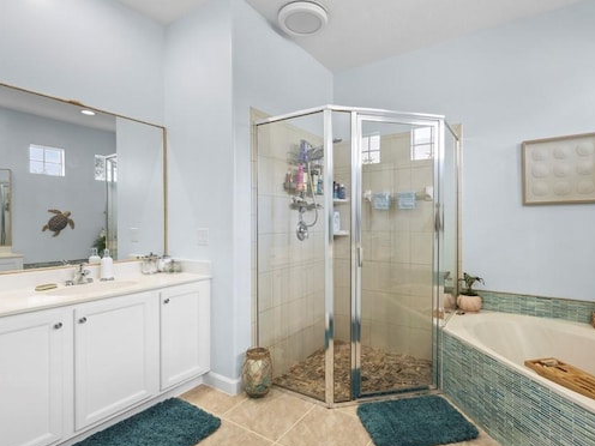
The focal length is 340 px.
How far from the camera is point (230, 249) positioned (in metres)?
2.38

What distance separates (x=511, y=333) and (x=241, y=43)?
2.79m

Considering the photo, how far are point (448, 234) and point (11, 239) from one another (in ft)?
9.25

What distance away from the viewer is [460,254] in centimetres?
271

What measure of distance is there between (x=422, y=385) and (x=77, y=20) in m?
3.32

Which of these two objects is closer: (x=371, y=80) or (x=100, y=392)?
(x=100, y=392)

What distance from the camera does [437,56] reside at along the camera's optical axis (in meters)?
2.84

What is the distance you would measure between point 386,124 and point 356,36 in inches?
40.2

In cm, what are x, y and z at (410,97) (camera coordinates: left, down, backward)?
(-102, -111, -299)

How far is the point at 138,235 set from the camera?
264 centimetres

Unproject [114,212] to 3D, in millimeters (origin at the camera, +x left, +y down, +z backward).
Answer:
(1278, -69, -2529)

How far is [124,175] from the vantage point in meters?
2.59

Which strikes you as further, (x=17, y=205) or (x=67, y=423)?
(x=17, y=205)

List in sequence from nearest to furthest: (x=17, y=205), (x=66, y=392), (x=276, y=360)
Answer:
(x=66, y=392), (x=17, y=205), (x=276, y=360)

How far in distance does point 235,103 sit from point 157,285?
1298mm

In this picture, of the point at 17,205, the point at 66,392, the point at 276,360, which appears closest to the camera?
the point at 66,392

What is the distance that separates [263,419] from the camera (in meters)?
2.08

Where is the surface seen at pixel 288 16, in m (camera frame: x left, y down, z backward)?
(0.05, -1.49, -2.51)

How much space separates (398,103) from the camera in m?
3.05

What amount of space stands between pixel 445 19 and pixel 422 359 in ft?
8.34

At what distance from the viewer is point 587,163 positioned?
7.29ft

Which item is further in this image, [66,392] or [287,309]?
[287,309]

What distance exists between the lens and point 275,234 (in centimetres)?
254
